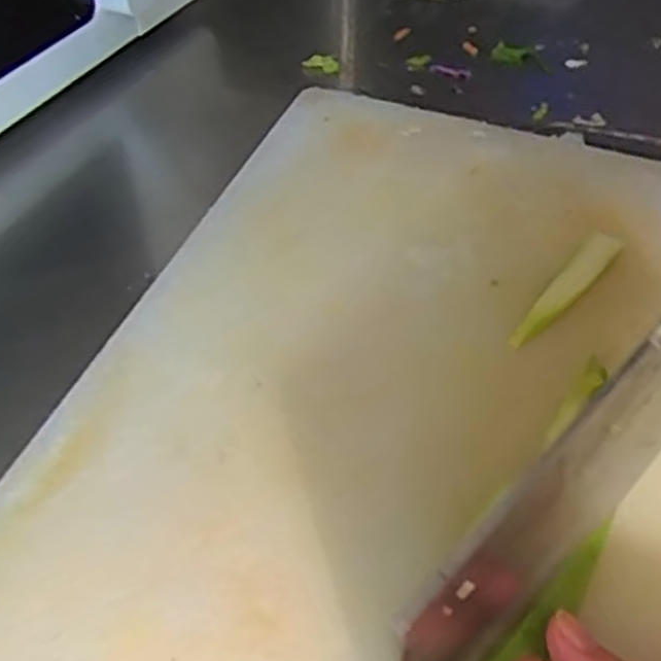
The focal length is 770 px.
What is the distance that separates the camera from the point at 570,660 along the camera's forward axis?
206mm

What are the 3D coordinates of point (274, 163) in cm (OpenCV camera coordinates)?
(-2.9, -8.6, 39.6)

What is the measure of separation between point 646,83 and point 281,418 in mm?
581

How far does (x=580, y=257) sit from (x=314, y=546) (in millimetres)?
180

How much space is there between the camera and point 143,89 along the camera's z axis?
48.7cm

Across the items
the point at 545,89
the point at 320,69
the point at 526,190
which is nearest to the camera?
the point at 526,190

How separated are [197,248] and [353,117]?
13.0 cm

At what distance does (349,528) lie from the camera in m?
0.258

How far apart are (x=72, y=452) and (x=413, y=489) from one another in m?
0.123

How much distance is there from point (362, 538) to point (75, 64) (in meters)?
0.324

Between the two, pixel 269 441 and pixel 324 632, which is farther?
pixel 269 441

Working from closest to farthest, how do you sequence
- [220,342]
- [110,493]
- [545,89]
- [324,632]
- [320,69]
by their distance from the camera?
[324,632], [110,493], [220,342], [320,69], [545,89]

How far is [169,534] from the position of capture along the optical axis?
0.851 feet

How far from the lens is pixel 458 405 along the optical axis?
0.294 m

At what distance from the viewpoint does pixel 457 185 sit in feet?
1.274

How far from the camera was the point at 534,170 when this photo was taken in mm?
397

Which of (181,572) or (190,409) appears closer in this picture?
(181,572)

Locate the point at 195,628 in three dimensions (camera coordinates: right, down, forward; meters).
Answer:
(-0.042, 0.093, 0.238)

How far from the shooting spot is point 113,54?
461mm

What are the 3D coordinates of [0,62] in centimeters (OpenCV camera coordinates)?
(-17.1, -13.9, 39.9)

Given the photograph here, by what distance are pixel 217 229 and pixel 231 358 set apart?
0.080 metres

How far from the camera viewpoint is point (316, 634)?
0.235 meters

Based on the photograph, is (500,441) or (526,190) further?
(526,190)
